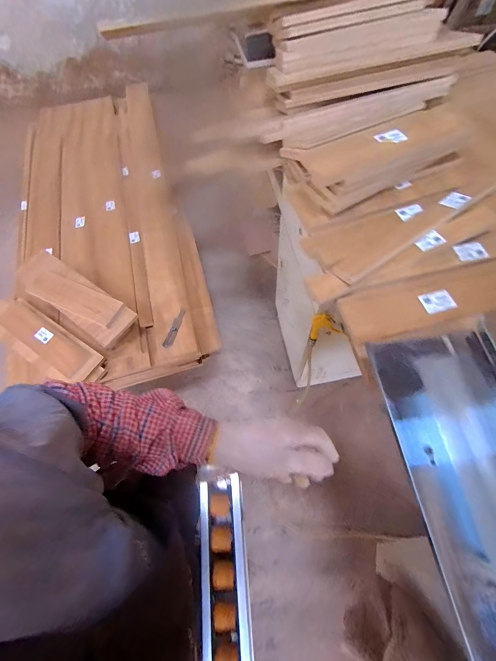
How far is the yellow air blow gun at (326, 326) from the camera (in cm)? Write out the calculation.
Edge pixels: (308, 339), (340, 326)
True size parallel to the image plane ≈ 10.1 cm
Size in pixels = √((340 − 308)² + (339 − 326)²) = 35 px
Focal length ≈ 290 px
Distance = focal length × true size ÷ size in pixels = 290 × 10.1 ÷ 35 = 83.7 cm
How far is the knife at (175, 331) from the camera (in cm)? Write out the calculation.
Edge pixels: (184, 309), (165, 348)
True size parallel to the image plane ≈ 15.7 cm
Size in pixels = √((184 − 165)² + (348 − 309)²) = 43 px
Distance = focal length × true size ÷ size in pixels = 290 × 15.7 ÷ 43 = 105.9 cm
